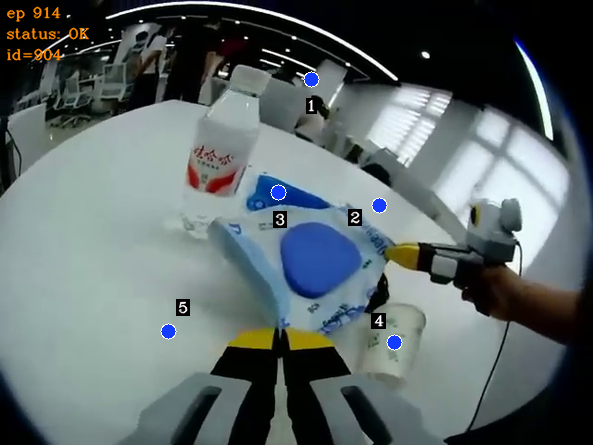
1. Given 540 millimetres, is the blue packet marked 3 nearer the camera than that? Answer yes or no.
yes
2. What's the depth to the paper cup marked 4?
147 millimetres
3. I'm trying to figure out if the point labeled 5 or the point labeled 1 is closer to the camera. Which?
the point labeled 5
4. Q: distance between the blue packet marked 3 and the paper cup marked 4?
251 millimetres
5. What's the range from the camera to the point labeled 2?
526 millimetres
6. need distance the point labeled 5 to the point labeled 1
6357 millimetres
